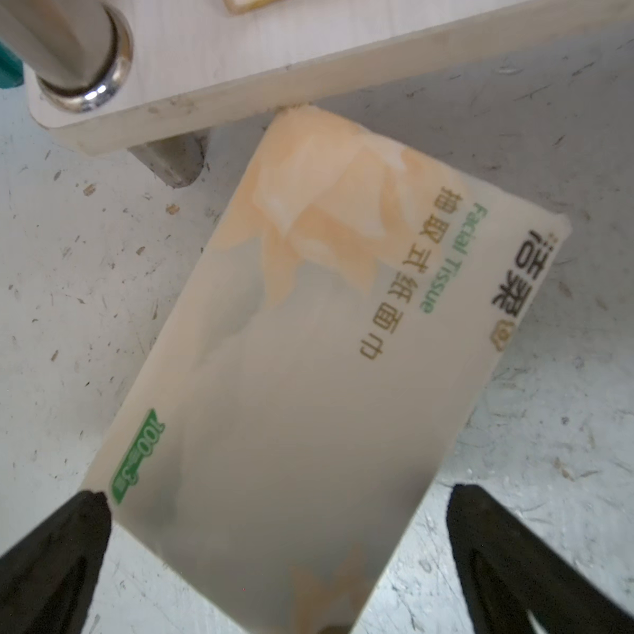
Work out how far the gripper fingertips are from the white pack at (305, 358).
40 mm.
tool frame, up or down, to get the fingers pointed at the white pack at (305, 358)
Up.
